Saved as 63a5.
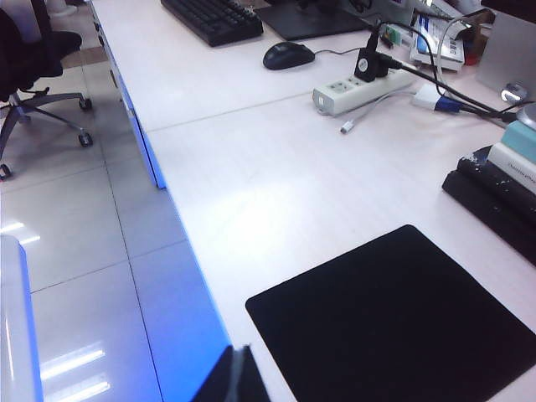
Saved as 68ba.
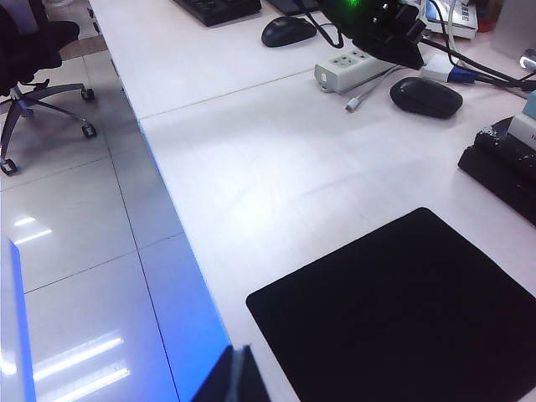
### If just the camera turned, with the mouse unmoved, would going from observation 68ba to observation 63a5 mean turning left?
No.

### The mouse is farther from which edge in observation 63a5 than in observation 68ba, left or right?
Right.

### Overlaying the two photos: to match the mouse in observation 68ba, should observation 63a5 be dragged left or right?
Right.

